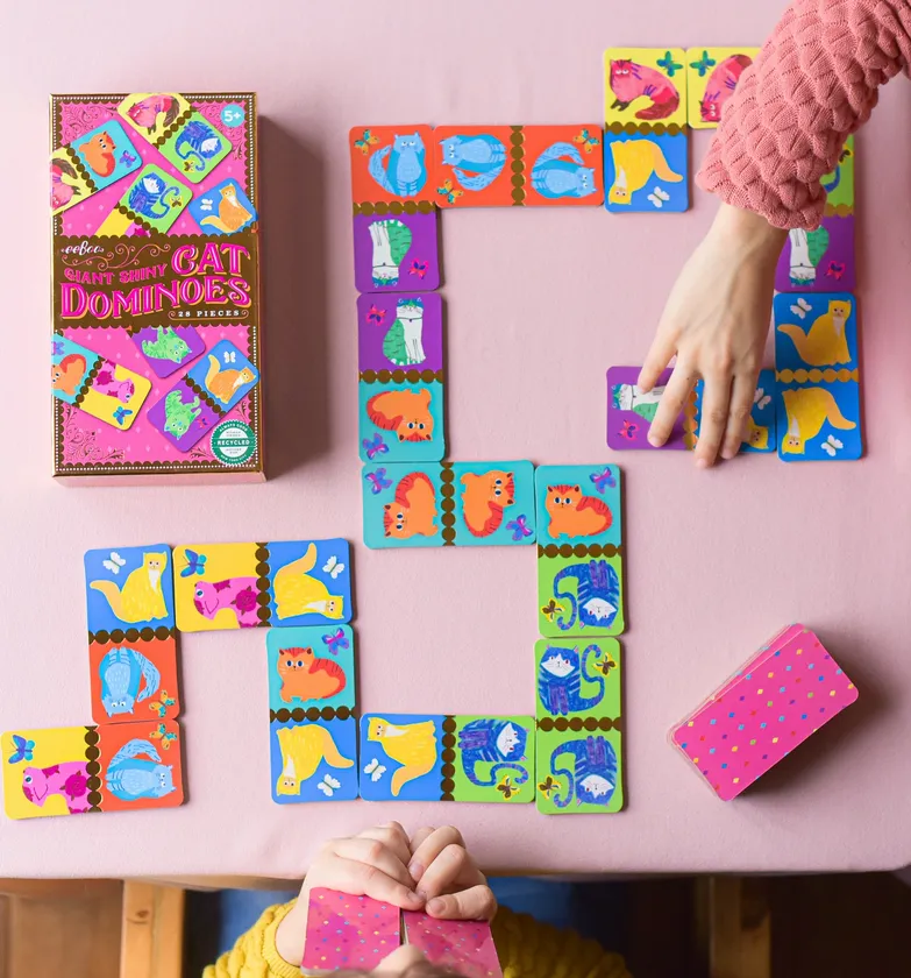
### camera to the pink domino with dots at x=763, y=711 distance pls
0.847 m.

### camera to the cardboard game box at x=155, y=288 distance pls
0.828 m.

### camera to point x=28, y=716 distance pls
0.868 m.

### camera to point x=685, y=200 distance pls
0.875 m.

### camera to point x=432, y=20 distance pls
0.881 m.

